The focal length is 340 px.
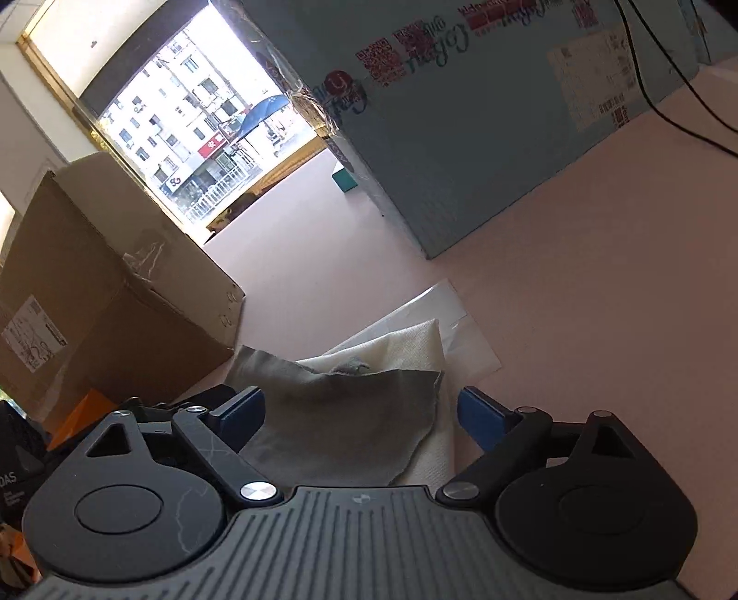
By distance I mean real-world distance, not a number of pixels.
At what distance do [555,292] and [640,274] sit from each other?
52mm

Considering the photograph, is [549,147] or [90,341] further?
[90,341]

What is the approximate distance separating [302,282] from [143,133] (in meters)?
3.53

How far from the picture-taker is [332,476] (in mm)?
163

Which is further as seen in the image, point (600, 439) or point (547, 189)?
point (547, 189)

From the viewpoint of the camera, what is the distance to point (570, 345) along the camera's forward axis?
14.1 cm

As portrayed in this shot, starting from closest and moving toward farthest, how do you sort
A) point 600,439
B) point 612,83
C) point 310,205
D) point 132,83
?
1. point 600,439
2. point 612,83
3. point 310,205
4. point 132,83

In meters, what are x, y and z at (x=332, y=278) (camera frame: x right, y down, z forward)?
(-0.024, -0.029, 0.323)

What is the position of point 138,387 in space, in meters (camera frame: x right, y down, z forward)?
(-0.261, 0.093, 0.342)

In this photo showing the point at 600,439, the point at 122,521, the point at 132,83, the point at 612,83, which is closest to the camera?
the point at 122,521

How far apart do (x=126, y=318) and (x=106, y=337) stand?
0.04 metres

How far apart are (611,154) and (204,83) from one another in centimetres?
351.8

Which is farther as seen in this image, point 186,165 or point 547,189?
point 186,165

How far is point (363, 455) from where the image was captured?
0.16 m

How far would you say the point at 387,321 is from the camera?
23.5cm

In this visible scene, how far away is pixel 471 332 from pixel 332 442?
98 millimetres

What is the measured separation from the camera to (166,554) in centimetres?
3.6

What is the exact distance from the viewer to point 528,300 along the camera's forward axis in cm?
17.4

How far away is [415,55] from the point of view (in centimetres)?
16.7

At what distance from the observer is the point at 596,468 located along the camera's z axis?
53 millimetres

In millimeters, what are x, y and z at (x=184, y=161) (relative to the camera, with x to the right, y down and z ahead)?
(-1759, -1492, 2931)

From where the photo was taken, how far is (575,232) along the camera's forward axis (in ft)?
0.60

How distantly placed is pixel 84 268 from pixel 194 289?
5.16 inches
